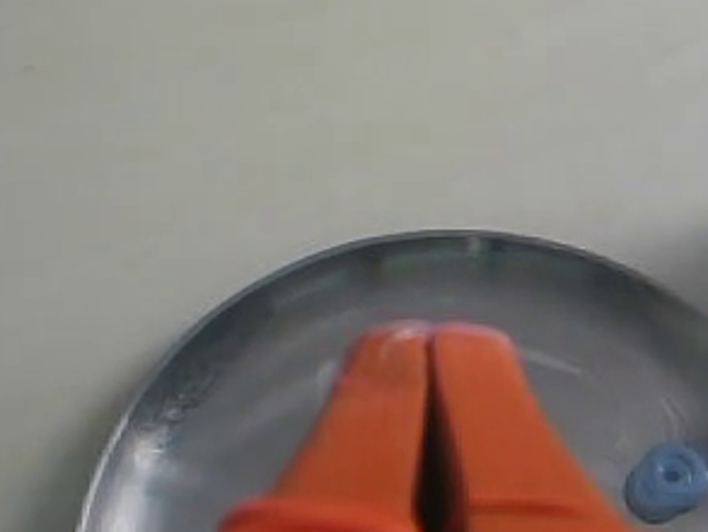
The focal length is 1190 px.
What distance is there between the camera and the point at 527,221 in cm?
50.2

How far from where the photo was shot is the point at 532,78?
559 mm

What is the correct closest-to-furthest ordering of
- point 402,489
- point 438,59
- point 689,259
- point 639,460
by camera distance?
point 402,489 < point 639,460 < point 689,259 < point 438,59

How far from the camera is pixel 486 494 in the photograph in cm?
8.8

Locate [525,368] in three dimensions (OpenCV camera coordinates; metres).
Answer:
(0.065, 0.038, 0.453)

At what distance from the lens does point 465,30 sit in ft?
1.909

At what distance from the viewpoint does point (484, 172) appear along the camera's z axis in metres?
0.520

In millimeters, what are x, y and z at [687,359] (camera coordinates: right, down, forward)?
(124, 34, 445)

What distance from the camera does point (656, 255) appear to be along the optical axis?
0.490m

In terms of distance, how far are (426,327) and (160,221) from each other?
123 mm

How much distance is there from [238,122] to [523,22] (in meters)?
0.156

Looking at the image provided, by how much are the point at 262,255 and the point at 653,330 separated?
0.519ft

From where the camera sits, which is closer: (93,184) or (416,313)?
(416,313)

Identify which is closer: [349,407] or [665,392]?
[349,407]

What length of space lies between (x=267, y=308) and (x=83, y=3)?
0.740 feet

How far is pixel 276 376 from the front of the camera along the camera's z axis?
0.448m

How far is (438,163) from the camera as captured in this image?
20.60 inches
